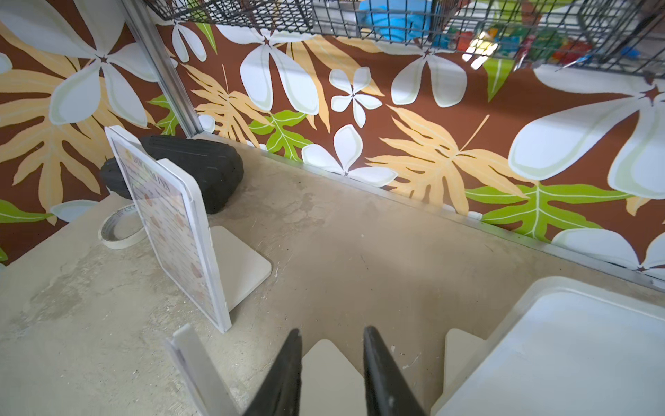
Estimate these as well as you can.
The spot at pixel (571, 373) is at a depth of 0.146 m.
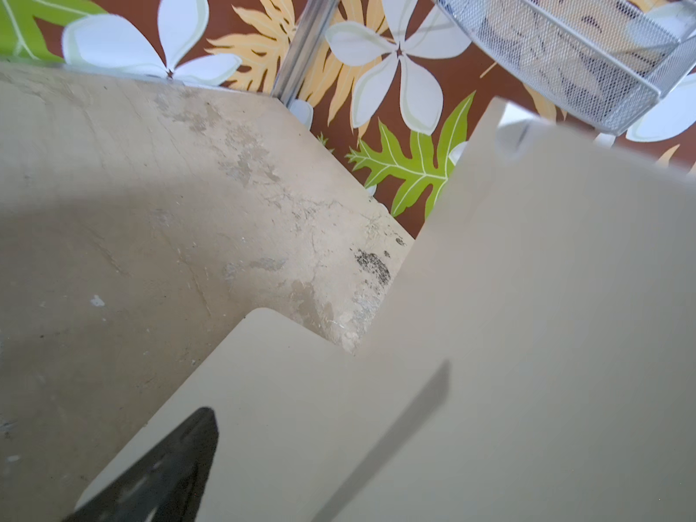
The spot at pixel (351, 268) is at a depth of 0.360 m.
